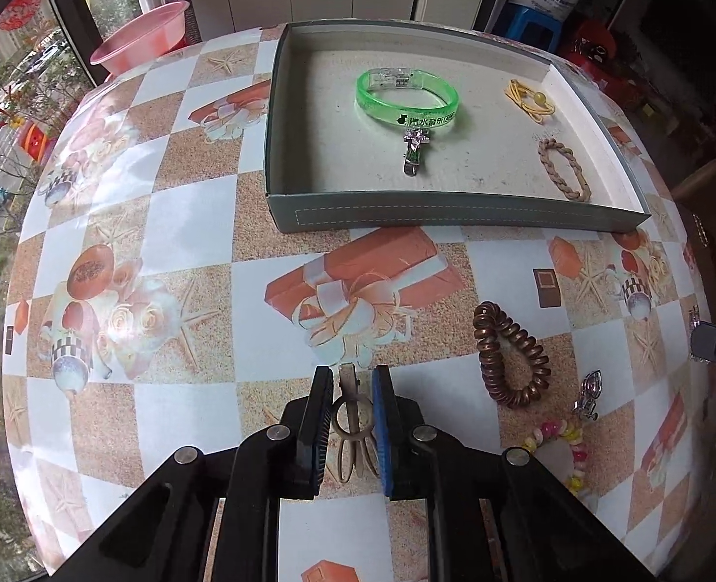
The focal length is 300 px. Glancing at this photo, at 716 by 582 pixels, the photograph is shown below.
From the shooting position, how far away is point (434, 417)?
0.458 feet

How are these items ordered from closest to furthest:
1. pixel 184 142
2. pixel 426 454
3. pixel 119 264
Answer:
pixel 426 454, pixel 119 264, pixel 184 142

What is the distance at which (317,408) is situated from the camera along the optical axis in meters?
0.091

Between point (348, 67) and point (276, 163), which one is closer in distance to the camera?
point (276, 163)

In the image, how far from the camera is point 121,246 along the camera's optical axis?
0.155 meters

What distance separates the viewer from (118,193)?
0.550 feet

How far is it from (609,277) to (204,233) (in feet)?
0.944

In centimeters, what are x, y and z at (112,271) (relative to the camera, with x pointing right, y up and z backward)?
(-16.0, 1.4, -15.0)

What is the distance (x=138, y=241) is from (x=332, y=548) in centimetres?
21.5

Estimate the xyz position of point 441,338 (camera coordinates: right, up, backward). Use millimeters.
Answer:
(43, -24, -152)

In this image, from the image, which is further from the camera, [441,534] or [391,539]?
[391,539]

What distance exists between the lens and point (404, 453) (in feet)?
0.244

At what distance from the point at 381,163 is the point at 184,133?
0.158m

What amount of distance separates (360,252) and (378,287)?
0.022m

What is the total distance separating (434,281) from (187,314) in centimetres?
13.7

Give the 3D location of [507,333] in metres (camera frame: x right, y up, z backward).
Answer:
(0.080, -0.022, -0.147)

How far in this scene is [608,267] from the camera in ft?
0.580

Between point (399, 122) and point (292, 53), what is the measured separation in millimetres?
143

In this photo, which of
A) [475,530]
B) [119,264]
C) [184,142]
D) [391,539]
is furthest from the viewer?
[184,142]

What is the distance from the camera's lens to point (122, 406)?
0.126 m

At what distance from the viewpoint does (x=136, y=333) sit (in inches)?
5.51

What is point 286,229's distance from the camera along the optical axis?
0.519ft

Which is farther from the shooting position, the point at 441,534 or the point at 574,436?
the point at 574,436
